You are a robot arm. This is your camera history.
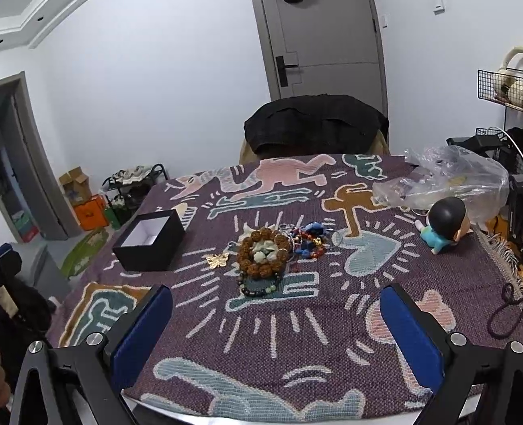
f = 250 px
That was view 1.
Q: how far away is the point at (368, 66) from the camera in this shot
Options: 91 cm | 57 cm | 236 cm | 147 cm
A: 147 cm
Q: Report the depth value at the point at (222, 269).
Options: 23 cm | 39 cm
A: 39 cm
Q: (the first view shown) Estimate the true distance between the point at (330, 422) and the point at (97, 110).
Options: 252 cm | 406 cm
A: 252 cm
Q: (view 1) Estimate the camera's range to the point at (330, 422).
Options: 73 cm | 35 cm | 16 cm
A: 16 cm
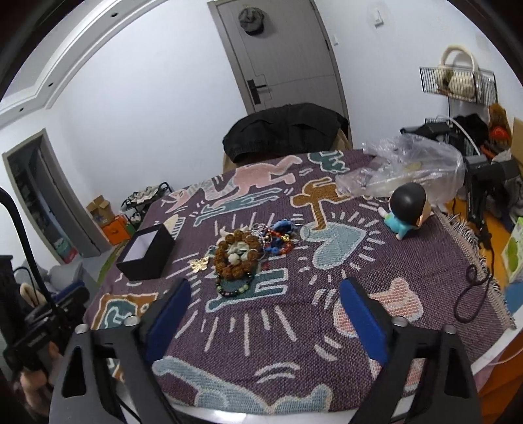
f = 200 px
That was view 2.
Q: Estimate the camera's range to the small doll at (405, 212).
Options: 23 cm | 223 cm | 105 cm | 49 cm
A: 23 cm
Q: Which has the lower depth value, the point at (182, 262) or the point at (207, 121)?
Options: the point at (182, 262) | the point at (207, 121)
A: the point at (182, 262)
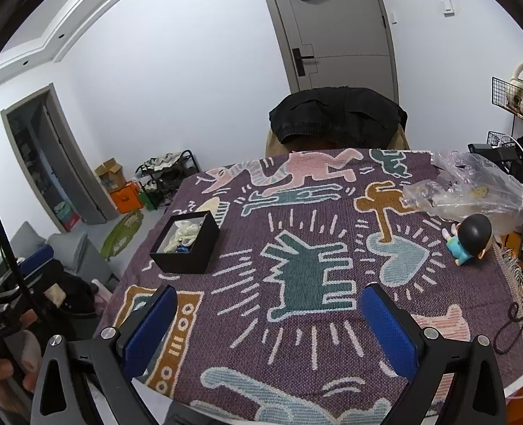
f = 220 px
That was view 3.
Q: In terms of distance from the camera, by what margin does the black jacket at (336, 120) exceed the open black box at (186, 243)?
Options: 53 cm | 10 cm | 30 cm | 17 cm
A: 30 cm
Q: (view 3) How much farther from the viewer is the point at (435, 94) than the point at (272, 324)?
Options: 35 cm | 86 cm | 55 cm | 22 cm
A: 55 cm
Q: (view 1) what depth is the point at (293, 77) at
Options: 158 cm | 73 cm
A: 158 cm
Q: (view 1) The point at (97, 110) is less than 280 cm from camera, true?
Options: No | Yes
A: Yes
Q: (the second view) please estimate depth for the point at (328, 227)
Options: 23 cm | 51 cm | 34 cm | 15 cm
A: 34 cm
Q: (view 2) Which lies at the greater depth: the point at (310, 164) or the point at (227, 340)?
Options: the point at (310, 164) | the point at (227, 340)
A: the point at (310, 164)
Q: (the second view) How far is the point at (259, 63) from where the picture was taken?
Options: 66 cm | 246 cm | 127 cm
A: 127 cm
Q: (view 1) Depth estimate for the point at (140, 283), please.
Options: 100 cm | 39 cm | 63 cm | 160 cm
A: 39 cm
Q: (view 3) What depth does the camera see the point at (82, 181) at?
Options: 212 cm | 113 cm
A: 212 cm
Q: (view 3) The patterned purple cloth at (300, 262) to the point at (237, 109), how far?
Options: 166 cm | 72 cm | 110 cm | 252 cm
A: 166 cm
